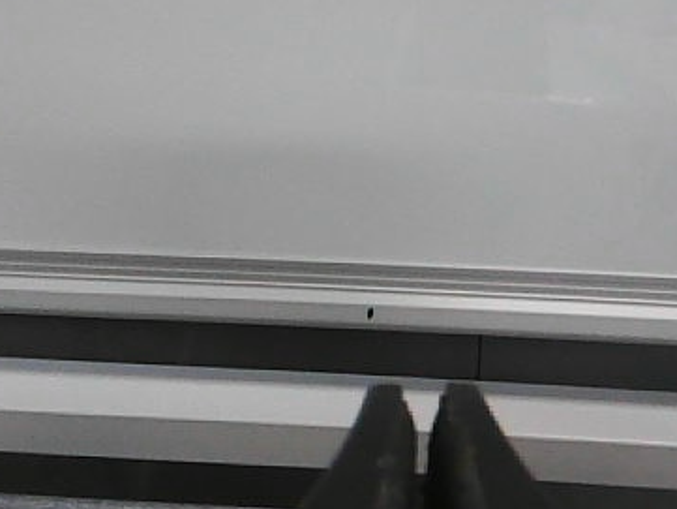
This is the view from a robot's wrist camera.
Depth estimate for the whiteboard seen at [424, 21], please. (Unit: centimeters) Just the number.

18

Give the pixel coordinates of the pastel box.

not visible

